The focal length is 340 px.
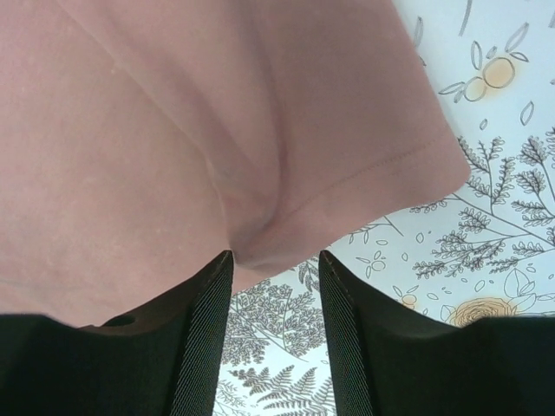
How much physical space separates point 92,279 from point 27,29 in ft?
0.49

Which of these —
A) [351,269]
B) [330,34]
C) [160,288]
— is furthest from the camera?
[160,288]

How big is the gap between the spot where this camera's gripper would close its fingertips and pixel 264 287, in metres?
0.07

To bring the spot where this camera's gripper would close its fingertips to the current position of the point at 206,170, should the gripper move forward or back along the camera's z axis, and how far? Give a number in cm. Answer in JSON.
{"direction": "forward", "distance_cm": 2.3}

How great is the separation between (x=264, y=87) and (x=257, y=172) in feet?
0.13

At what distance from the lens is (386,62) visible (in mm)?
132

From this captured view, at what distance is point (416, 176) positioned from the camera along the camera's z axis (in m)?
0.15

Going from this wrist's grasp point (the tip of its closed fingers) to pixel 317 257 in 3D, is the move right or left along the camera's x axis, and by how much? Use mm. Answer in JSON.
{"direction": "right", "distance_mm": 25}

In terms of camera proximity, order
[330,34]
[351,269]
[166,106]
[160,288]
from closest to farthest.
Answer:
[330,34] < [166,106] < [351,269] < [160,288]

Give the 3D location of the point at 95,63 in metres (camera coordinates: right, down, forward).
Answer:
(-0.079, -0.064, 0.146)

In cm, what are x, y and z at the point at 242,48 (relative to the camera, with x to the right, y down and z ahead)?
(-1.4, -6.6, 13.6)

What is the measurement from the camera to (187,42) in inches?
5.31

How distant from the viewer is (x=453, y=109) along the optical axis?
0.15 meters

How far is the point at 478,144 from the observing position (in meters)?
0.16

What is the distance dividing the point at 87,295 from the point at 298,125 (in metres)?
0.19

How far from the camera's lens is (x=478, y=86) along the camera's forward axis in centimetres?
14.2

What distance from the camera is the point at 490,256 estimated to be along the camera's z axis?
0.631 ft

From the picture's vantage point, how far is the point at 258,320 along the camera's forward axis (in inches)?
9.34

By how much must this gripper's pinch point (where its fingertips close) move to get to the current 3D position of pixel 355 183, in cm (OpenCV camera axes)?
(3.9, -3.3, 1.5)

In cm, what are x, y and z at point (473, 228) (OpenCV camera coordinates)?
(10.6, 0.9, 18.2)

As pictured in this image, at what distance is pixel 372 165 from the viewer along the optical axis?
15.8 centimetres

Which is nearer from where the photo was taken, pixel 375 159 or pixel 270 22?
pixel 270 22

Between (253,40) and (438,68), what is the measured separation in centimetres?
7.6

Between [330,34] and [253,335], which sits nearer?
[330,34]

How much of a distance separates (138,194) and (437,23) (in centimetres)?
16.0

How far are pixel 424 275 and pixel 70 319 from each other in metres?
0.25

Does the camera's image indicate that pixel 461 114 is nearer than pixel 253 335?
Yes
